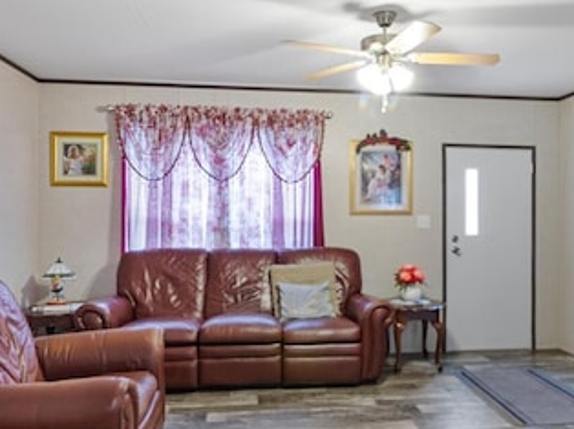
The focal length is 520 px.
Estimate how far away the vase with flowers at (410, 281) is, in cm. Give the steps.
Endpoints: (410, 264), (410, 302)
Actual size ≈ 33.8 cm
Size in the image = 302 − 264 = 38 px
Distance from the camera = focal length × actual size ÷ size in the image = 520 × 33.8 ÷ 38 = 462.5 cm
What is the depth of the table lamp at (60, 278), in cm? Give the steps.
Endpoints: (63, 260), (47, 302)
Actual size ≈ 35.7 cm
Size in the image = √((63 − 47)² + (302 − 260)²) = 45 px
Distance from the camera = focal length × actual size ÷ size in the image = 520 × 35.7 ÷ 45 = 412.5 cm
